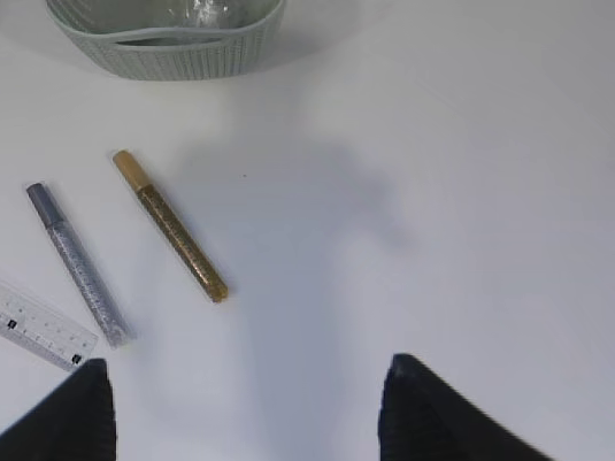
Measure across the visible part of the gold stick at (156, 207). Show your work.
Real span ≈ 13.0 cm
Edge pixels: (117, 153), (224, 299)
Apparent span = √((224 - 117)² + (299 - 153)²) = 181 px
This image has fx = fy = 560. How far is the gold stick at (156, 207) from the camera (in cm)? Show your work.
Depth = focal length × real span / apparent span = 560 × 13.0 / 181 = 40.2 cm
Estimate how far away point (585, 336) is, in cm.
40.0
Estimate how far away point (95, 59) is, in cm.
37.5
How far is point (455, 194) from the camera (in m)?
0.412
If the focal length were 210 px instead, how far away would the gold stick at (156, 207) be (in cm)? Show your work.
Depth = focal length × real span / apparent span = 210 × 13.0 / 181 = 15.1 cm
